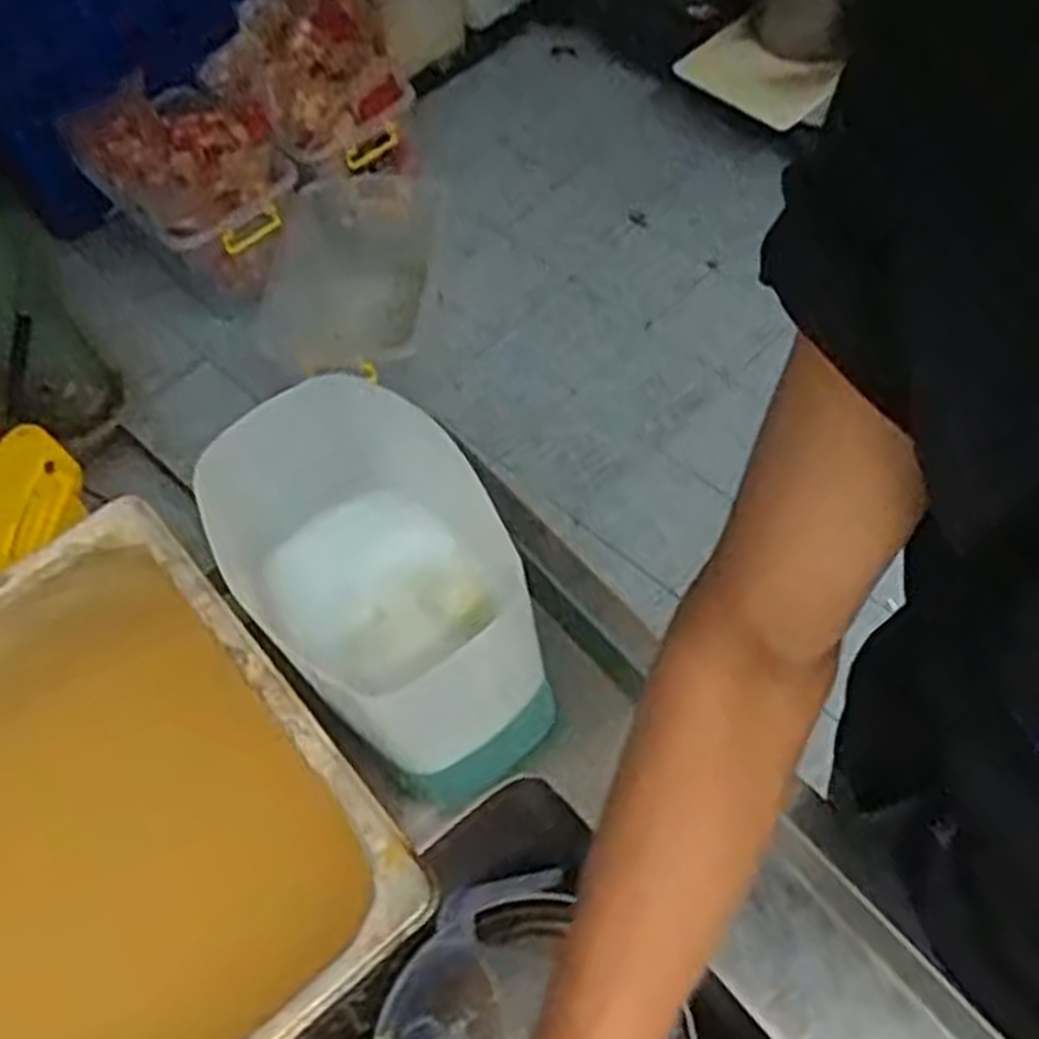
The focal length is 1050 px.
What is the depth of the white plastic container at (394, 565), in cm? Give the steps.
Edges: (249, 411), (527, 757)
Actual size ≈ 25.1 cm
Size in pixels = √((527 - 249)² + (757 - 411)²) = 444 px
Distance from the camera = focal length × actual size / size in pixels = 1050 × 25.1 / 444 = 59.4 cm
